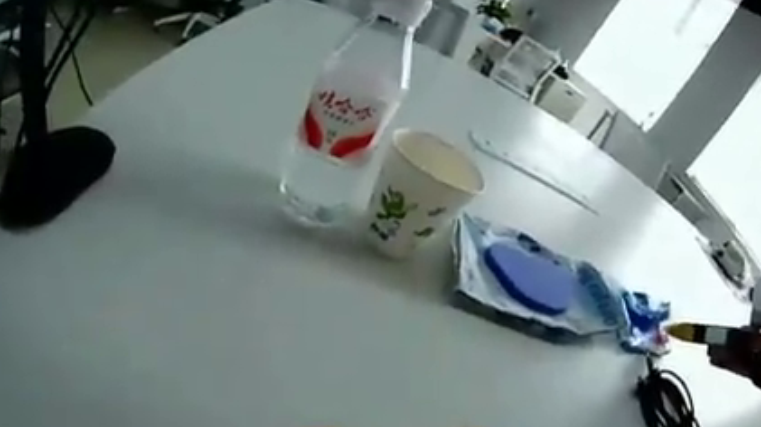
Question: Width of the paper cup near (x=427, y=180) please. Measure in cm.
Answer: 6 cm

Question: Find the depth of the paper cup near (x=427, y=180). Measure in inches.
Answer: 9 in

